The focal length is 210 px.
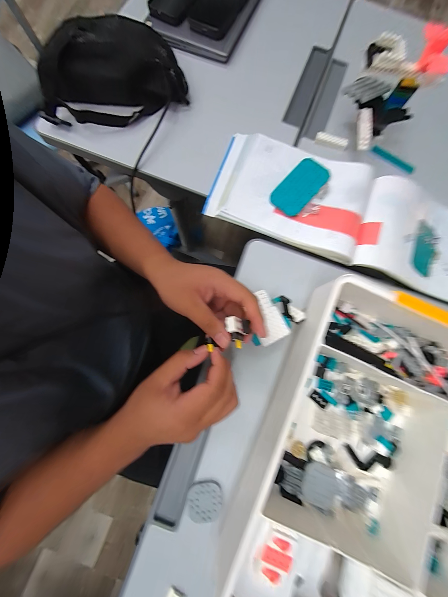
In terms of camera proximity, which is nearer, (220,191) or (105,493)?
(220,191)

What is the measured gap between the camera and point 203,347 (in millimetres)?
233

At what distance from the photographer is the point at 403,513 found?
277 mm

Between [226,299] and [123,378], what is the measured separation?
264 mm

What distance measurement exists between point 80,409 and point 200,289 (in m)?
0.24

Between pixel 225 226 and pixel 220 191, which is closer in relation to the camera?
pixel 220 191

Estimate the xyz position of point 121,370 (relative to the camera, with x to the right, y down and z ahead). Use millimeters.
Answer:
(-181, 127, 365)

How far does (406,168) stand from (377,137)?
8.7 centimetres

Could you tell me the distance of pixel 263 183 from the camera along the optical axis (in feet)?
1.28

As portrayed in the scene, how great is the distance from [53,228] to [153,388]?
208 mm

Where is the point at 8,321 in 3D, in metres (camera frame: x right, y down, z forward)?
(-0.193, 0.021, 0.184)

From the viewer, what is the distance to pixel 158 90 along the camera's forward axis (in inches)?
15.11

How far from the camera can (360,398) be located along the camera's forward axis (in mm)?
321

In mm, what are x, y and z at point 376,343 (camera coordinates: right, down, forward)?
(251, 74, 339)

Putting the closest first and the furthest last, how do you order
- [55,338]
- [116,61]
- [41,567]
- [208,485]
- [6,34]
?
[55,338] < [208,485] < [116,61] < [6,34] < [41,567]

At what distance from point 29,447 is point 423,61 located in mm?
751

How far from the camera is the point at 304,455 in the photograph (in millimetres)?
301

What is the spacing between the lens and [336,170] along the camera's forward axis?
391 millimetres

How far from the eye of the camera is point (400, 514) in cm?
27.8

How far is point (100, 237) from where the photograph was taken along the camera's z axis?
30.2cm

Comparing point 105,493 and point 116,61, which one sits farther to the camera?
point 105,493

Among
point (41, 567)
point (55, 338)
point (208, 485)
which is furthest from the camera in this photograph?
point (41, 567)

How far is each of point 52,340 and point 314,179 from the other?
1.556 feet
